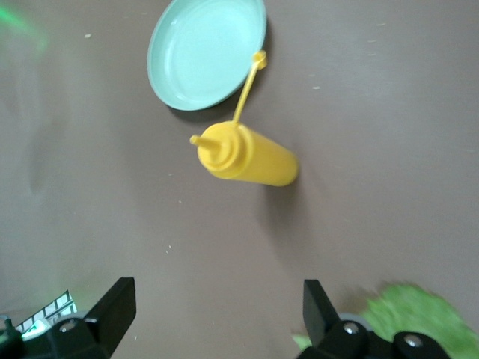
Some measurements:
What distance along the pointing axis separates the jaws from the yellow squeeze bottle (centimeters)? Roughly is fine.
6

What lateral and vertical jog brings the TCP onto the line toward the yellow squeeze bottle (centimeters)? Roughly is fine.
right 1 / up 7

